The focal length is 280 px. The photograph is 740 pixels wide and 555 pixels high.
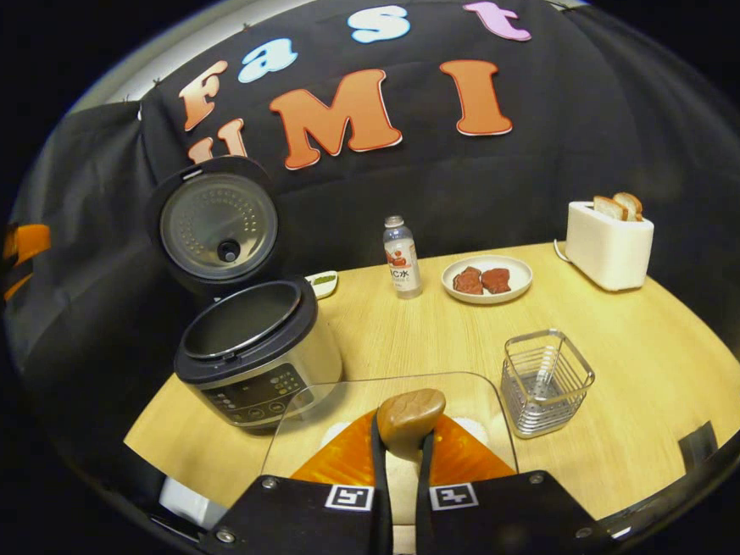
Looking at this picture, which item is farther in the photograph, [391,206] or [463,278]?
[391,206]

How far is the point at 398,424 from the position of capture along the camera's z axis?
10.1cm

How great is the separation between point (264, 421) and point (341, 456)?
0.259 meters

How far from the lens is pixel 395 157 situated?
67.5cm

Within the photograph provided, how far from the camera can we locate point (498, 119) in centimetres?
55.5

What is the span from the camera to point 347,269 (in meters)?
0.864

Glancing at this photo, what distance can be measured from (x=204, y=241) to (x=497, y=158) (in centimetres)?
71.3

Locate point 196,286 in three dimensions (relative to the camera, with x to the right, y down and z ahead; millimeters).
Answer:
(-312, 14, 414)

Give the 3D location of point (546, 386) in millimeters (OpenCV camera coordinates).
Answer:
(210, 149, 252)

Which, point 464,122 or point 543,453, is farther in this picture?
point 464,122

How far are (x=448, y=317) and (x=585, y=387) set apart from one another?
1.019ft

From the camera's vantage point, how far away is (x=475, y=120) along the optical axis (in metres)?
0.574

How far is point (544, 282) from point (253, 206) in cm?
56.3

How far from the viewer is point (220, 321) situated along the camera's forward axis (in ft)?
1.229

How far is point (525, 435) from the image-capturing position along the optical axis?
0.658 ft

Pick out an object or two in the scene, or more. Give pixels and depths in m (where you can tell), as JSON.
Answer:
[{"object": "chopstick holder", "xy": [545, 383], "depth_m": 0.257}, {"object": "plate", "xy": [486, 279], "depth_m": 0.532}, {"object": "rice cooker", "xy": [253, 353], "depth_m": 0.255}, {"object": "toaster", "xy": [607, 243], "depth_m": 0.340}, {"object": "clear container", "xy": [316, 413]}, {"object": "bottle", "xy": [403, 255], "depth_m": 0.539}]

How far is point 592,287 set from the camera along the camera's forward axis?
1.314 feet

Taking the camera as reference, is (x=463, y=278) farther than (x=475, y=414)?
Yes
